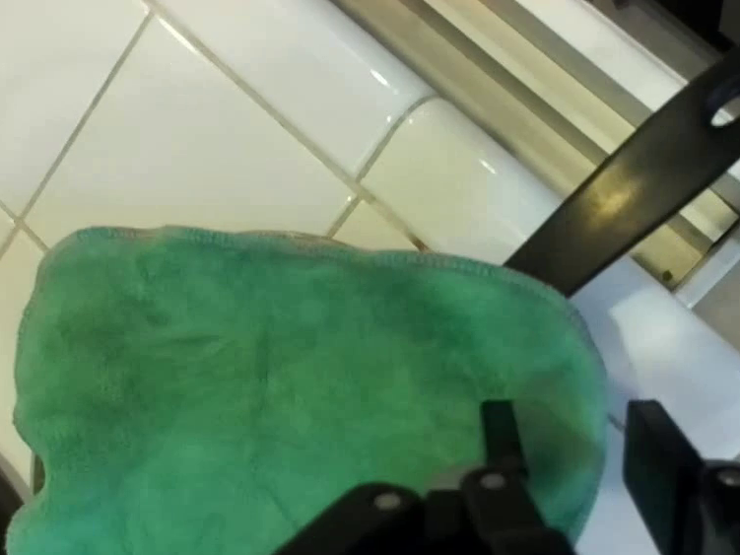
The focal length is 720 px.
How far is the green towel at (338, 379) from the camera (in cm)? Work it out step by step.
Real span ≈ 14.5 cm
Edges: (46, 480), (566, 301)
Span in the image = √((566 − 46)² + (480 − 301)²) = 550 px
Distance = focal length × real span / span in the image = 720 × 14.5 / 550 = 19.0 cm
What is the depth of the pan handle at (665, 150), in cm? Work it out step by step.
Real span ≈ 2.2 cm
Edges: (642, 125), (702, 190)
Span in the image = √((702 − 642)² + (190 − 125)²) = 88 px
Distance = focal length × real span / span in the image = 720 × 2.2 / 88 = 18.0 cm
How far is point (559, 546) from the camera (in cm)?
10.0
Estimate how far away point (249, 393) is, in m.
0.202
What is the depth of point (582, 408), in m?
0.182
